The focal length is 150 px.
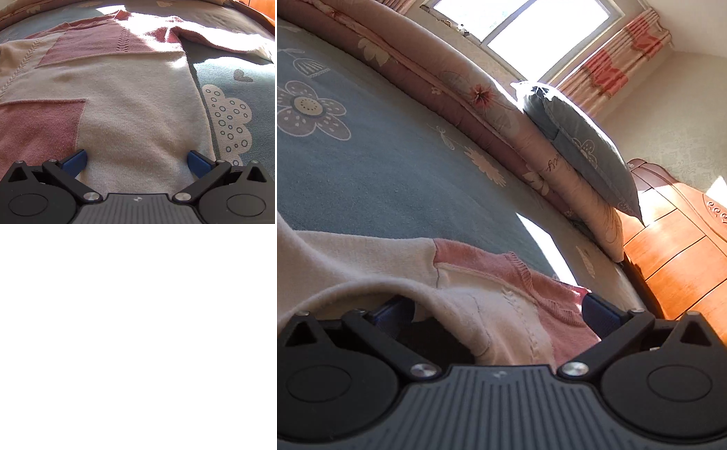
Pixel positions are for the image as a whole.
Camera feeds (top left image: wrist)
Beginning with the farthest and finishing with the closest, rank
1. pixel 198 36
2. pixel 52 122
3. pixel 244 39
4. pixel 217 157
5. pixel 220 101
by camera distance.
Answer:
pixel 244 39 → pixel 198 36 → pixel 220 101 → pixel 52 122 → pixel 217 157

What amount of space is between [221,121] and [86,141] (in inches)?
6.28

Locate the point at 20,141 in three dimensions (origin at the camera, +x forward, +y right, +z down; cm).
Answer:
(15.6, -15.1, 3.7)

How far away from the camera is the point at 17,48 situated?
30.1 cm

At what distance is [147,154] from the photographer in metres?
0.144

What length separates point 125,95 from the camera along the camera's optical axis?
0.627ft

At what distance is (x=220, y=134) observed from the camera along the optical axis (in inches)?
6.37

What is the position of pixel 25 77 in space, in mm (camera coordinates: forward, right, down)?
(237, -217, -67)

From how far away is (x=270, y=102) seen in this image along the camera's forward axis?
0.184 meters

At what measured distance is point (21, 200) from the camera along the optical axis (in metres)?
0.042

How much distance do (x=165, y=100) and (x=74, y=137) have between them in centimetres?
11.4

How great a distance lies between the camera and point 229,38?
0.341m

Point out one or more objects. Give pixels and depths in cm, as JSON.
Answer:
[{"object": "bed sheet", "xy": [257, 101], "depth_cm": 18.8}]

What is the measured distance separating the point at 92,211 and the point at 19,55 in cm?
41.8

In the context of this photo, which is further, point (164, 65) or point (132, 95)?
point (164, 65)

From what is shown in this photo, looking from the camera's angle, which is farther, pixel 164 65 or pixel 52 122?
pixel 164 65

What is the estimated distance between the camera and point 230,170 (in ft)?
0.247

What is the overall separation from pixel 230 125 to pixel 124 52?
7.81 inches
